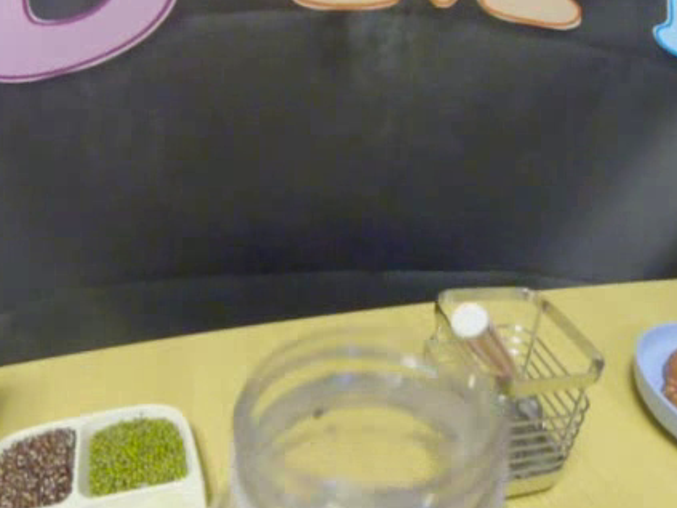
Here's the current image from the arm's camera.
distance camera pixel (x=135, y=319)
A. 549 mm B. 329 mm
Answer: A.
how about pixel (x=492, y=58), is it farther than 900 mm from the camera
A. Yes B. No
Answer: B.
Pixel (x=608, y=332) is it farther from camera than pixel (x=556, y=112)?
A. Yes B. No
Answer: B.
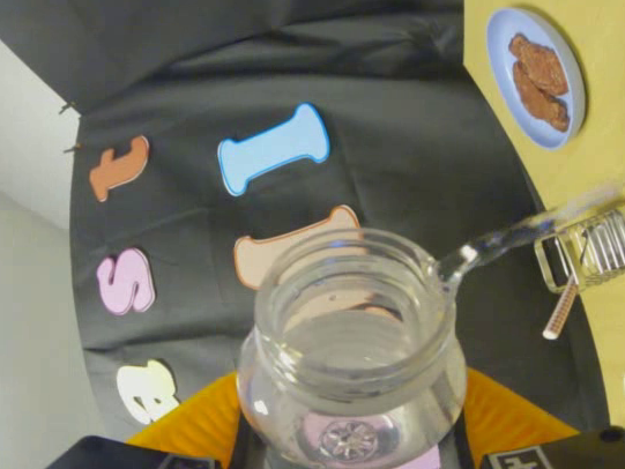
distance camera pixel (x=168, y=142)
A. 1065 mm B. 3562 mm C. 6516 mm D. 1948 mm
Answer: A.
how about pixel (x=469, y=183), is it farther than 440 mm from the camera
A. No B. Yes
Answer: B.
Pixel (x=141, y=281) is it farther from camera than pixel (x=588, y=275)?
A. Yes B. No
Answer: A.
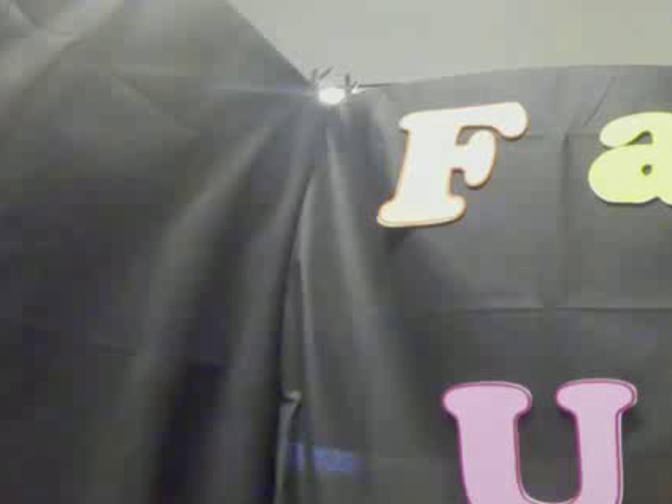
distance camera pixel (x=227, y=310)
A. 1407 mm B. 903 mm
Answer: B.
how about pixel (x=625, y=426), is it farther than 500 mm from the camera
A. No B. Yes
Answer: B.
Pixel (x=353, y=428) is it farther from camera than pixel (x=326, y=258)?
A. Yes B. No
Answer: B.
